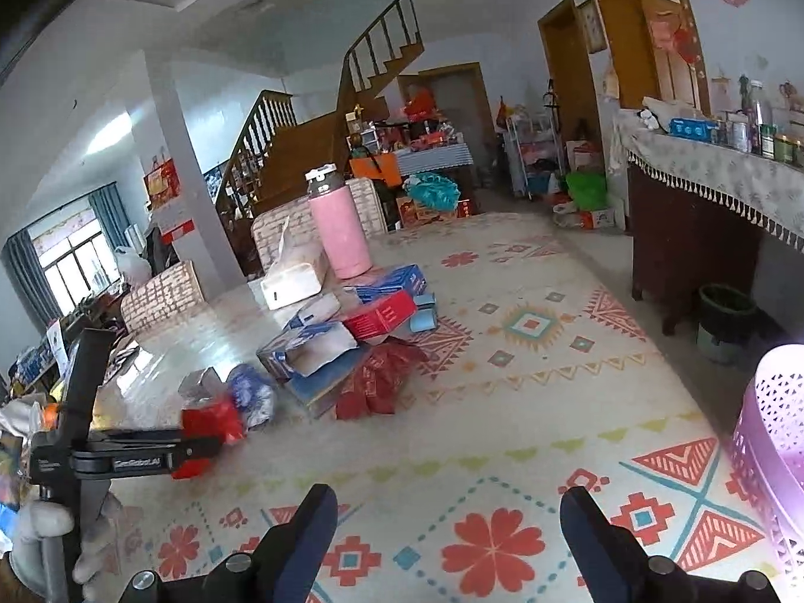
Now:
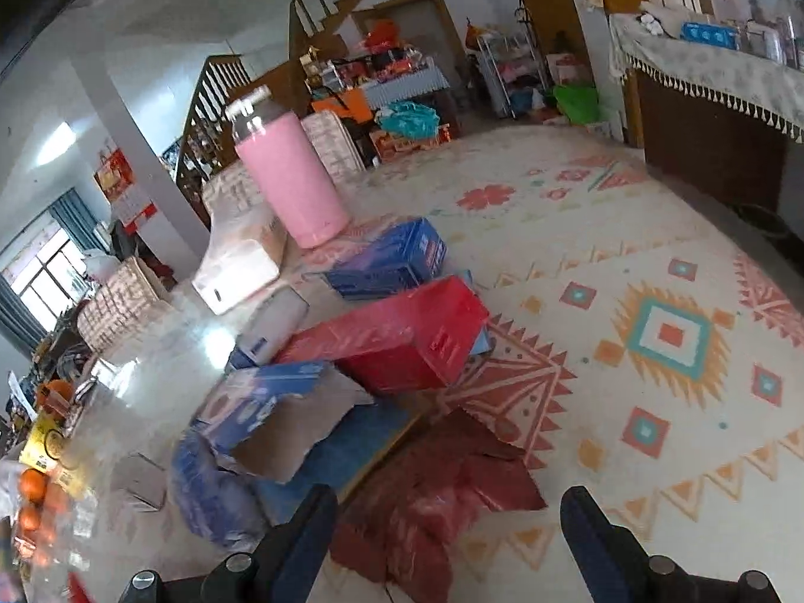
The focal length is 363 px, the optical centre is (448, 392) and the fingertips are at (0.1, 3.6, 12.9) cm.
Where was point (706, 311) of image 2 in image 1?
[558, 315]
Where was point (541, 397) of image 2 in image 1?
[453, 346]
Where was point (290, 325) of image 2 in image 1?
[329, 312]
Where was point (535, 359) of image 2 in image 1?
[456, 333]
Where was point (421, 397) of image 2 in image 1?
[381, 341]
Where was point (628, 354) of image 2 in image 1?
[503, 331]
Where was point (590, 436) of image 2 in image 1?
[471, 360]
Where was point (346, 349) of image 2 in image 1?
[349, 316]
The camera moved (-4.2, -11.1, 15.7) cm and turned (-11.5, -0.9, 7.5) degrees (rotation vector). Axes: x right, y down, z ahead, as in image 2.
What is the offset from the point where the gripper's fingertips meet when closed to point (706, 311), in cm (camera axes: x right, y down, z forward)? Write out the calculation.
Match in image 1: (558, 315)
Lens distortion: too large to triangulate
Depth by eye ~ 15.6 cm
Right of the camera ~ 14.0 cm
Down from the camera ~ -4.4 cm
From the fingertips = (right, down, depth) - fingertips = (14.0, -4.4, 15.6) - (0.1, 3.6, 12.9) = (13.9, -8.0, 2.7) cm
Between the fingers? no
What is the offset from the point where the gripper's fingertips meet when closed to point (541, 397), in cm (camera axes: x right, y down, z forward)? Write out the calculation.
Match in image 1: (453, 346)
Lens distortion: small
Corrected for the turn = (453, 346) rotated by (11.5, 0.9, -7.5) degrees = (448, 269)
Parallax in y = 269 - 397 = -128 px
Pixels from centre = 269 - 392 = -123 px
Depth = (focal length * move down - pixels from centre * move ahead) / parallax = (363 * (-11.1) - (-123) * 15.7) / (-128) = (-4029.3 - (-1931.1)) / (-128) = -2098.2 / (-128) = 16.4 cm
Right of the camera = (x - centre x) * depth / focal length = (541 - 448) * 16.4 / 363 = 4.2 cm
Down from the camera = (y - centre y) * depth / focal length = (397 - 392) * 16.4 / 363 = 0.2 cm
From the fingertips = (right, down, depth) - fingertips = (4.2, 0.2, 16.4) - (0.1, 3.6, 12.9) = (4.1, -3.4, 3.5) cm
Between the fingers? no
